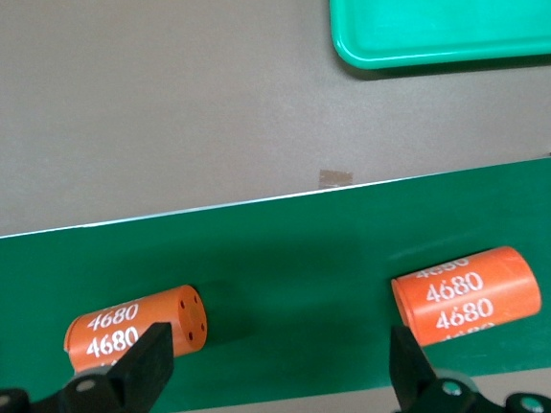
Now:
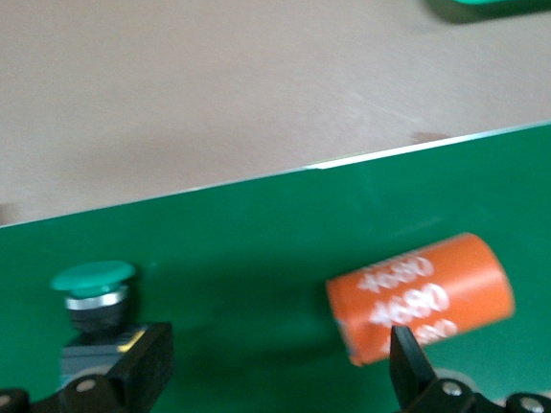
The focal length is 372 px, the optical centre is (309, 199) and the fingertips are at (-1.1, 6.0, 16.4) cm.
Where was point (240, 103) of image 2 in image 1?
[178, 139]
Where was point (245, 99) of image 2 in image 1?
[183, 135]
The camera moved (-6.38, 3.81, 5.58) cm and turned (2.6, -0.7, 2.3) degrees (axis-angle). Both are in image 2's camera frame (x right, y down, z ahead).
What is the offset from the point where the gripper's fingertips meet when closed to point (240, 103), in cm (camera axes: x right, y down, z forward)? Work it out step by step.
Same point in image 1: (178, 139)
Lens distortion: small
With the camera's turn undone = (178, 139) rotated by (-2.6, 0.7, -2.3) degrees = (182, 162)
Parallax in y = 162 - 103 = 59 px
Pixels from centre = 162 - 199 = -37 px
Depth = (focal length * move down - pixels from centre * move ahead) / parallax = (372 * 3.81 - (-37) * 5.58) / 59 = (1417.32 - (-206.46)) / 59 = 1623.78 / 59 = 27.5 cm
Right of the camera = (x - centre x) * depth / focal length = (240 - 309) * 27.5 / 372 = -5.1 cm
Down from the camera = (y - centre y) * depth / focal length = (103 - 199) * 27.5 / 372 = -7.1 cm
From the fingertips = (right, down, depth) - fingertips = (-5.1, -7.1, 27.5) - (-1.1, 6.0, 16.4) = (-4.0, -13.1, 11.1) cm
Between the fingers? no
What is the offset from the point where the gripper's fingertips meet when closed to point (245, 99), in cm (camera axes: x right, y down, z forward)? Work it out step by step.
Same point in image 1: (183, 135)
Lens distortion: small
With the camera's turn undone = (183, 135) rotated by (-2.6, 0.7, -2.3) degrees = (187, 157)
Parallax in x = 187 - 245 = -58 px
Pixels from centre = 187 - 309 = -122 px
Depth = (focal length * move right - pixels from centre * move ahead) / parallax = (372 * (-6.38) - (-122) * 5.58) / (-58) = (-2373.36 - (-680.76)) / (-58) = -1692.6 / (-58) = 29.2 cm
Right of the camera = (x - centre x) * depth / focal length = (245 - 309) * 29.2 / 372 = -5.0 cm
Down from the camera = (y - centre y) * depth / focal length = (99 - 199) * 29.2 / 372 = -7.8 cm
From the fingertips = (right, down, depth) - fingertips = (-5.0, -7.8, 29.2) - (-1.1, 6.0, 16.4) = (-3.9, -13.8, 12.8) cm
Between the fingers? no
